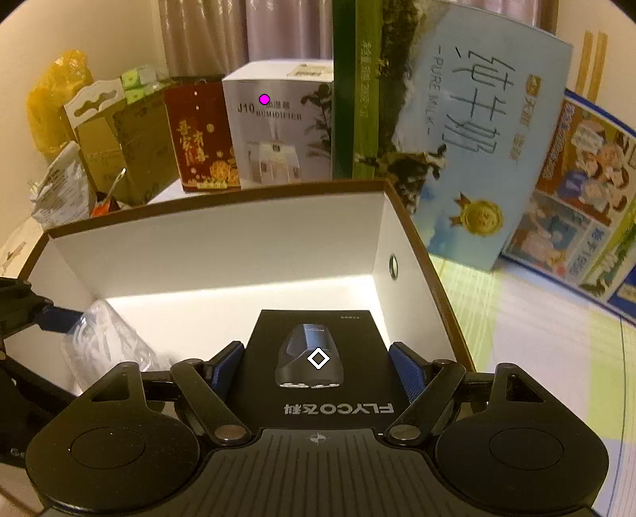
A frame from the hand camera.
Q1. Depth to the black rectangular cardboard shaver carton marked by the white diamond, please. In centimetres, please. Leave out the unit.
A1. 11.9

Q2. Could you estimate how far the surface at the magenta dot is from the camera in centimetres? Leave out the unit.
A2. 27.1

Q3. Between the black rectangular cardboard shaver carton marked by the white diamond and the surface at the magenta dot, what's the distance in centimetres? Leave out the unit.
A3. 27.2

